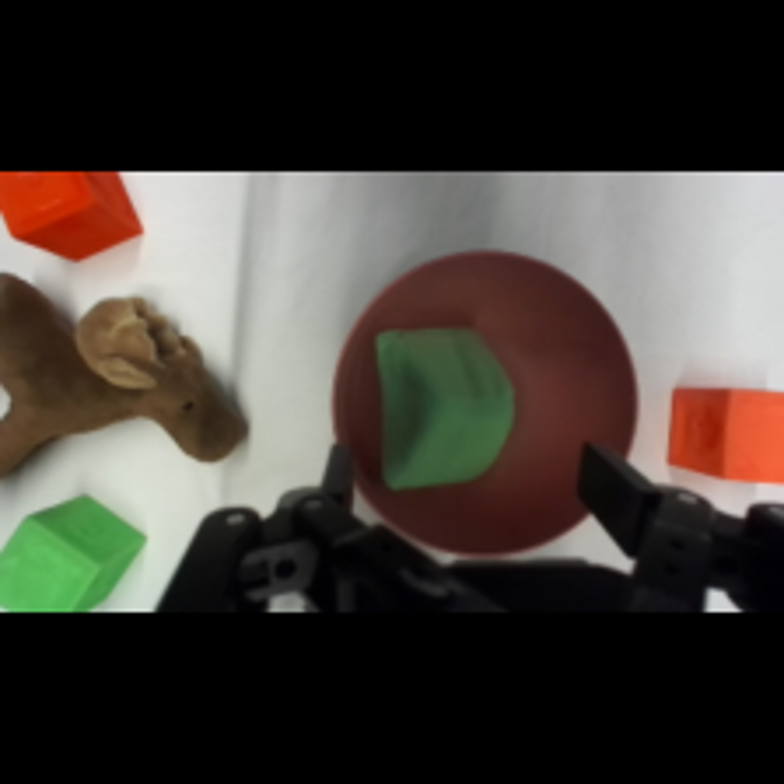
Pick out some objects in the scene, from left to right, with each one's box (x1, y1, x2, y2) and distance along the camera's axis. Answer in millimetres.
brown plush toy: [0, 273, 248, 476]; 246 mm
green block: [0, 497, 147, 612]; 265 mm
orange block: [0, 172, 144, 262]; 259 mm
red bowl: [332, 252, 637, 556]; 279 mm
orange block: [668, 388, 784, 483]; 267 mm

